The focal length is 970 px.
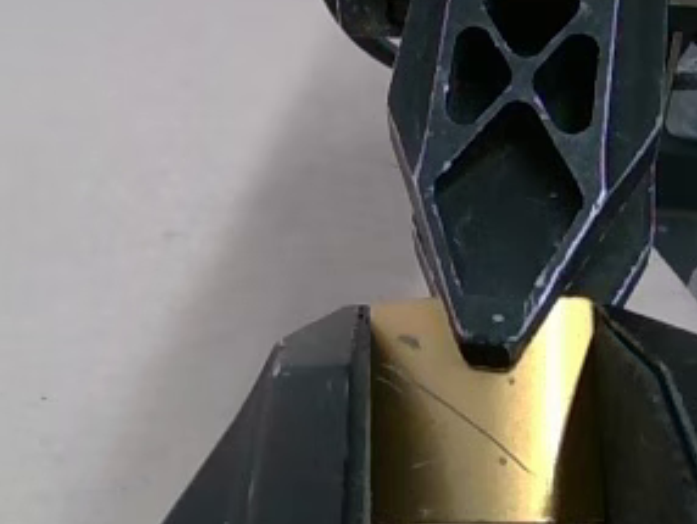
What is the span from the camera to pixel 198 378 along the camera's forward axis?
0.872 ft

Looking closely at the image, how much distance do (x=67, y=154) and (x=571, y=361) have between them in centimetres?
28.0

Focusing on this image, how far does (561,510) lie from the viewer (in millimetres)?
84

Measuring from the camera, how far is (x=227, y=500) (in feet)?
0.227

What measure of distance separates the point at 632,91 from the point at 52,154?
27.5 cm

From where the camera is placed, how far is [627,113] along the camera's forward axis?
0.094 m

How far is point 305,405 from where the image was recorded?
0.250 feet

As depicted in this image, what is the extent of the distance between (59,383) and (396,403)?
0.194 meters

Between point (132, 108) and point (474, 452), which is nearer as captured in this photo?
point (474, 452)

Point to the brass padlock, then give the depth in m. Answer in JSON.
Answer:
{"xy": [481, 452], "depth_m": 0.085}

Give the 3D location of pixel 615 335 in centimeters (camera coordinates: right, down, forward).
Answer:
(2.4, 0.7, 8.5)

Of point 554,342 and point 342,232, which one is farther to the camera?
point 342,232

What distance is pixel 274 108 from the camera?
1.202ft

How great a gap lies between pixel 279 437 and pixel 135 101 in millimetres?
309

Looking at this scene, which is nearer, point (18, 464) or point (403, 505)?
point (403, 505)

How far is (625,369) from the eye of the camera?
81 mm

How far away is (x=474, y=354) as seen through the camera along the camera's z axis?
0.086 metres

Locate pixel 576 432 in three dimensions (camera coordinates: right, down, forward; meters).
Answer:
(0.021, 0.016, 0.086)
